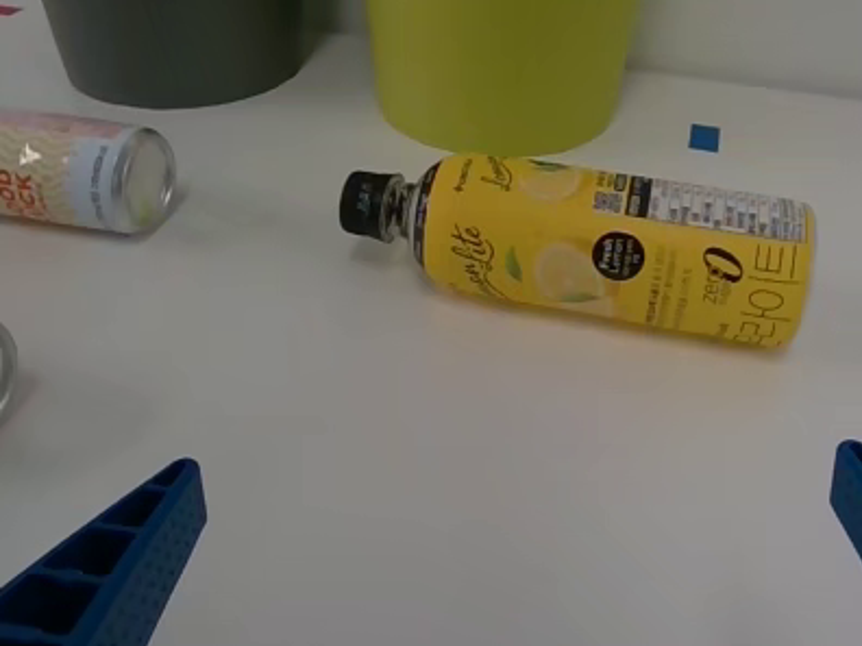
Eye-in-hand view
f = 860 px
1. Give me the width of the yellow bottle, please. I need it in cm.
6.3cm
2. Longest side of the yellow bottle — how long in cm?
20.4cm
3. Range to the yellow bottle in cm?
35.2cm
